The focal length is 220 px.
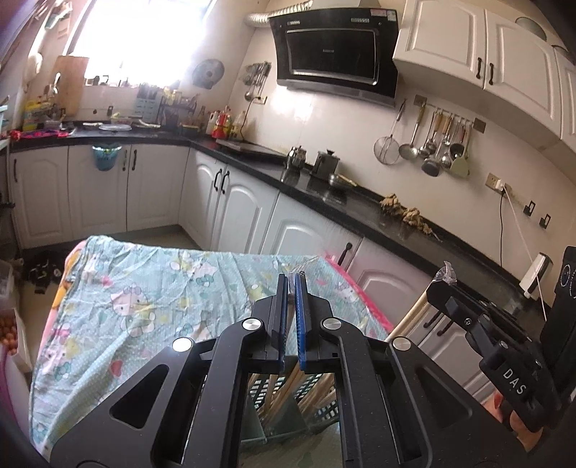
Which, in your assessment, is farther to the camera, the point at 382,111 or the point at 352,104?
the point at 352,104

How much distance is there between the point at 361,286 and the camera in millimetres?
736

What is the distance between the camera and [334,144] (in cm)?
129.8

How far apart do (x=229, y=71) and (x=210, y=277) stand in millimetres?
1986

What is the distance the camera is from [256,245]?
1.041 metres

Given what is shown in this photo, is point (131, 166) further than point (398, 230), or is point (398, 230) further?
point (131, 166)

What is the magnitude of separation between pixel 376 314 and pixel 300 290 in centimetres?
55.5

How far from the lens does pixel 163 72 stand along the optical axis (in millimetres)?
1255

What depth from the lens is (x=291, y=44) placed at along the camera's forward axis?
43.73 inches

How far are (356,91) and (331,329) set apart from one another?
136.0 cm

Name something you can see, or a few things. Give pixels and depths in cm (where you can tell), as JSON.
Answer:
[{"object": "holder", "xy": [288, 403], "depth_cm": 20.2}, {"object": "black counter", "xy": [360, 208]}, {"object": "wall rail", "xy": [479, 125]}, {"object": "light blue cartoon cloth", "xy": [144, 295], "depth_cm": 36.5}]

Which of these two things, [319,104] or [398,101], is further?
[319,104]

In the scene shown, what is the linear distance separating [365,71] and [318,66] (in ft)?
1.074

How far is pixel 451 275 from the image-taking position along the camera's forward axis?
0.127 metres

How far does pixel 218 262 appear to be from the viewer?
0.552 m

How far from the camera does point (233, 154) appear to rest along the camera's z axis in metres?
1.080

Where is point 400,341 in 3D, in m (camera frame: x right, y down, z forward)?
(0.040, 0.040, 0.064)

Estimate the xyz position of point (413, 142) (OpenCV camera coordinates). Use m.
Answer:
(0.684, -0.474, 1.002)
